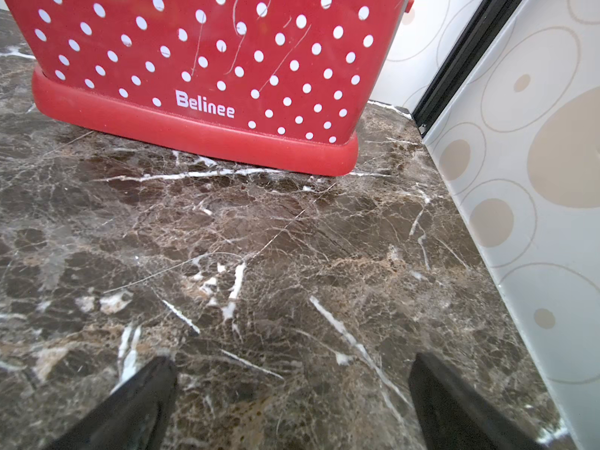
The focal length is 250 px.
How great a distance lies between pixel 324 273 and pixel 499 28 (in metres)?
0.390

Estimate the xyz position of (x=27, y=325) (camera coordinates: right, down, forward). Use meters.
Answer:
(-0.148, 0.051, 0.133)

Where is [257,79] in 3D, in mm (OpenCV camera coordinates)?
(-30, -96, 177)

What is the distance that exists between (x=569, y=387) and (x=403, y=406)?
0.197 meters

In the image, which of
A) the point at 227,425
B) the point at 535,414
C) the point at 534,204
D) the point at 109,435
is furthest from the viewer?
the point at 534,204

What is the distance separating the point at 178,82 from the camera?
0.178 metres

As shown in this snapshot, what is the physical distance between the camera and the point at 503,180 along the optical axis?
31.5cm

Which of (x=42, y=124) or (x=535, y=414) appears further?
(x=42, y=124)

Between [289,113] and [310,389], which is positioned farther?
[289,113]

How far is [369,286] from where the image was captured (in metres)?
0.202

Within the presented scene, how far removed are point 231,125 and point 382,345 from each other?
193 millimetres

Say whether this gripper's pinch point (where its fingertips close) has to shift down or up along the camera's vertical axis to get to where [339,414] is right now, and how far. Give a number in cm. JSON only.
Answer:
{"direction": "down", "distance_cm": 5.3}

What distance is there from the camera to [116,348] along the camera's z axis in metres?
0.137

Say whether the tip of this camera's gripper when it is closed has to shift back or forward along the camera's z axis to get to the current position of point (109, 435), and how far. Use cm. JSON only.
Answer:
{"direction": "back", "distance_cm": 3.3}

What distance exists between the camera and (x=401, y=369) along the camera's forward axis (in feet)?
0.563

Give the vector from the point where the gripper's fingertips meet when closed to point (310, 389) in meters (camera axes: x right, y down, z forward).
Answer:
(0.008, 0.042, 0.056)

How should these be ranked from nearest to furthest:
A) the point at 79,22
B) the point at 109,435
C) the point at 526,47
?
the point at 109,435, the point at 79,22, the point at 526,47

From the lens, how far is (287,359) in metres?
0.157

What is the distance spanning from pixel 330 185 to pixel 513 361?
198mm

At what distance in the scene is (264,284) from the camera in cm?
18.0

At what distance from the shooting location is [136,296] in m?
0.154

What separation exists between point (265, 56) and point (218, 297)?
0.502 feet

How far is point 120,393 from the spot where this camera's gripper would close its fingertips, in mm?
56

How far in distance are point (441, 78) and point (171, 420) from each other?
0.497 m

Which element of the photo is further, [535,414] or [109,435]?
[535,414]

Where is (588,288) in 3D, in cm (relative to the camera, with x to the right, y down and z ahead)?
(25.7, 5.3, 23.1)

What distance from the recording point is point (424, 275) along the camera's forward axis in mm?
222
